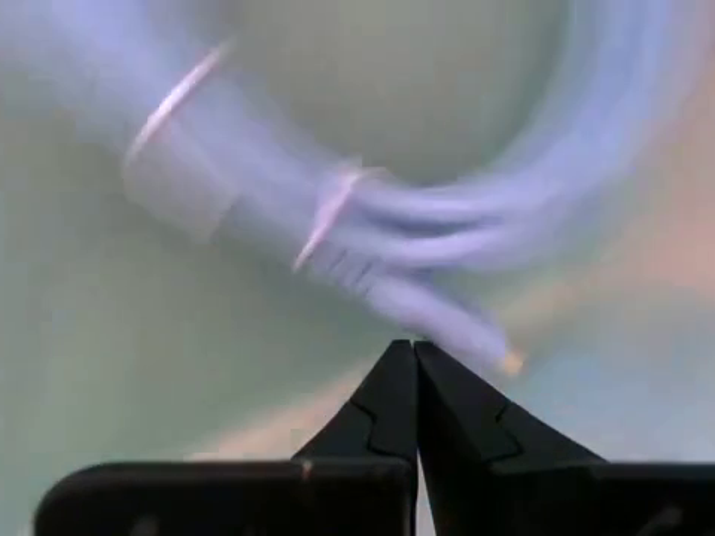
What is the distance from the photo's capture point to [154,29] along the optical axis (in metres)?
0.101

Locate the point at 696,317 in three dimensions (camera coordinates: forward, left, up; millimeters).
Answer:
(189, -136, -20)

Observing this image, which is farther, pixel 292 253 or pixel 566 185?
pixel 566 185

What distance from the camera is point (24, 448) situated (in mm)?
112

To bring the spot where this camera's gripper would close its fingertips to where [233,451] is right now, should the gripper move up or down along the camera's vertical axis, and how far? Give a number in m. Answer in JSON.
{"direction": "down", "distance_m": 0.030}

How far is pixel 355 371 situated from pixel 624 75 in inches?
4.78

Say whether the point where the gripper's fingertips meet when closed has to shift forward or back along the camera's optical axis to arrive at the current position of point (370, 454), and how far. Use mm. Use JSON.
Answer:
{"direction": "back", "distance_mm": 50}

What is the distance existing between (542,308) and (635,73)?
0.079m

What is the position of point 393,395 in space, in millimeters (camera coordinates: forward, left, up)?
(77, -6, -20)

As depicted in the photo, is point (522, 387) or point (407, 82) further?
point (522, 387)

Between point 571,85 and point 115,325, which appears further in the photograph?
point 571,85

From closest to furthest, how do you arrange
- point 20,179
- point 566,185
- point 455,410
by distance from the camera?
point 455,410 < point 20,179 < point 566,185

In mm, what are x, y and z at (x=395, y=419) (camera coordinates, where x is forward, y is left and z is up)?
(69, -5, -22)

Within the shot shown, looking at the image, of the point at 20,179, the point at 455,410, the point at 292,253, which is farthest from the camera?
the point at 292,253

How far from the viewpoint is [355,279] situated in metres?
0.130

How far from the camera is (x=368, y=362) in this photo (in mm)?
140

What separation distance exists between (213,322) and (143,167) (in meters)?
0.040

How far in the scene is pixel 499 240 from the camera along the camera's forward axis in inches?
5.76

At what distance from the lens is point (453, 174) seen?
0.136m

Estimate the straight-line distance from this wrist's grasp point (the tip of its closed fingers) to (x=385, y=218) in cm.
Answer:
3.8

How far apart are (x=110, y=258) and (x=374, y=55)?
3.13 inches

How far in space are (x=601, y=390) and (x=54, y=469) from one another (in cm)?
17.6

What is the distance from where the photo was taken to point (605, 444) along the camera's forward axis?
185mm

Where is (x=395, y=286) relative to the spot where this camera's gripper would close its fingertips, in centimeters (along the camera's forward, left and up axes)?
(2.6, 0.1, 1.5)

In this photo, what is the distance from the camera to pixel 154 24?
0.331ft

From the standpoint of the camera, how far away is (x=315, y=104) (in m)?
0.118

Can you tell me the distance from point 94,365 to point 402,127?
9.6cm
